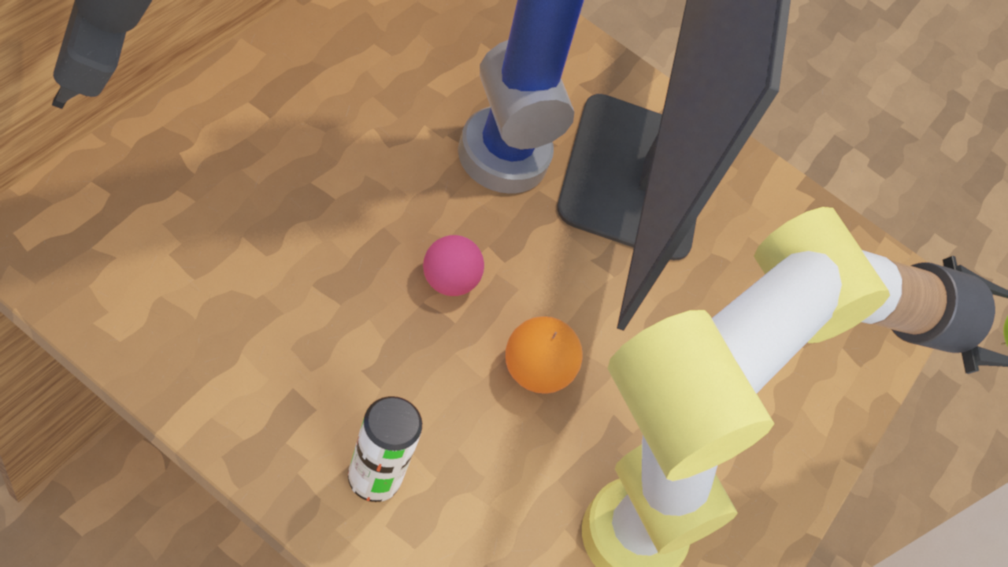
What distance separates the can at pixel (384, 448) from the camera? -> 38.0 inches
What's the camera depth reading for the monitor at pixel (689, 142)? -> 41.8 inches
What's the distance to the ball at pixel (453, 265) from the camera position? -> 46.0 inches
Now find how far the ball at pixel (453, 265) is from the monitor at pixel (689, 142). -> 11.0 inches
